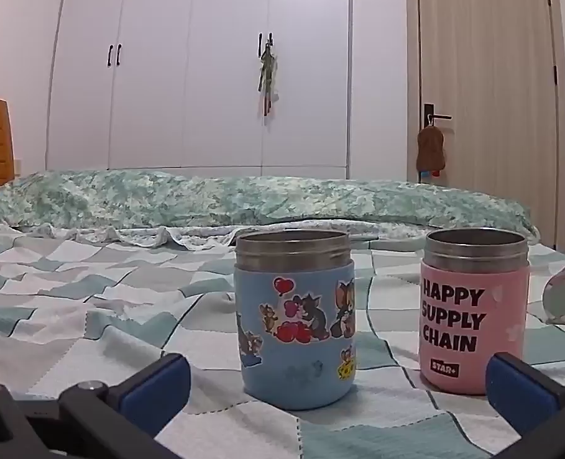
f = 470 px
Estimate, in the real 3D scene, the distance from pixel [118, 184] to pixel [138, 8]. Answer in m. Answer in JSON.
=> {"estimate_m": 1.49}
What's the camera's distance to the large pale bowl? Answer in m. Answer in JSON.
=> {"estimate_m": null}
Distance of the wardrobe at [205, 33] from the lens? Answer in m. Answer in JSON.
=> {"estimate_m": 2.27}
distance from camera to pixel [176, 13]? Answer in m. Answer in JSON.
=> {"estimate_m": 2.27}
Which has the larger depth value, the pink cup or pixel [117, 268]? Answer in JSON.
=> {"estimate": "pixel [117, 268]"}
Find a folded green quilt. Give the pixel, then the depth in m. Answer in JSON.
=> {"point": [242, 198], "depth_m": 1.19}
